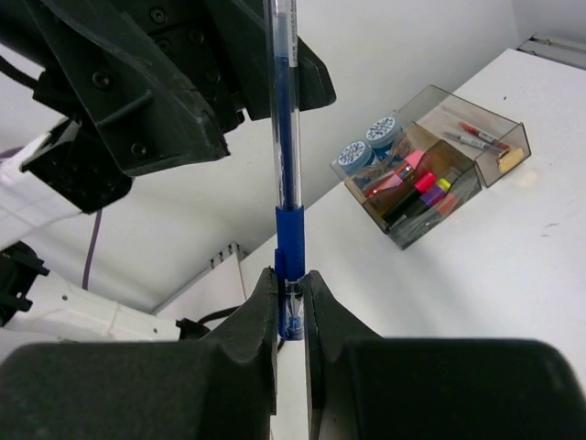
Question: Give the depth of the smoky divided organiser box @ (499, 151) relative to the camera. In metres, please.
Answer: 0.500 metres

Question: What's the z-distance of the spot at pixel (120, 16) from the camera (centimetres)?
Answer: 11.5 centimetres

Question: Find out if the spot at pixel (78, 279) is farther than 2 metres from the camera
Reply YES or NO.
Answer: NO

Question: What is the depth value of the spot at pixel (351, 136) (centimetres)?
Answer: 80.9 centimetres

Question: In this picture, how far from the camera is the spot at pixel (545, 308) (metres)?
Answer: 0.404 metres

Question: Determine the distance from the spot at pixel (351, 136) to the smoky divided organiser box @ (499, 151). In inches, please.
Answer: 14.3 inches

